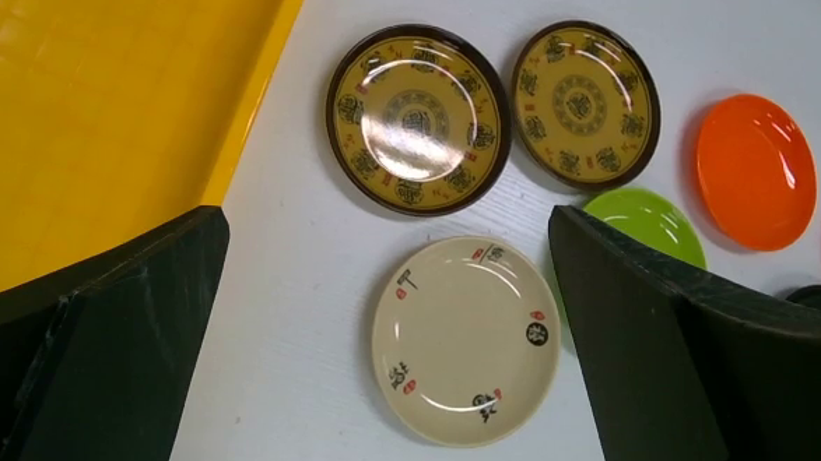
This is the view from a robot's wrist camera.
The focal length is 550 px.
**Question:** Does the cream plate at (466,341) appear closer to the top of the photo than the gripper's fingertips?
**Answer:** No.

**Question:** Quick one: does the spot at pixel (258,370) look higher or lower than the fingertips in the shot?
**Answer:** In the shot, the spot at pixel (258,370) appears lower than the fingertips.

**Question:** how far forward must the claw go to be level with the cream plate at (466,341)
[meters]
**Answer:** 0.071 meters ahead.

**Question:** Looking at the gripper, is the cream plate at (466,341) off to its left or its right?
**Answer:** That's right.

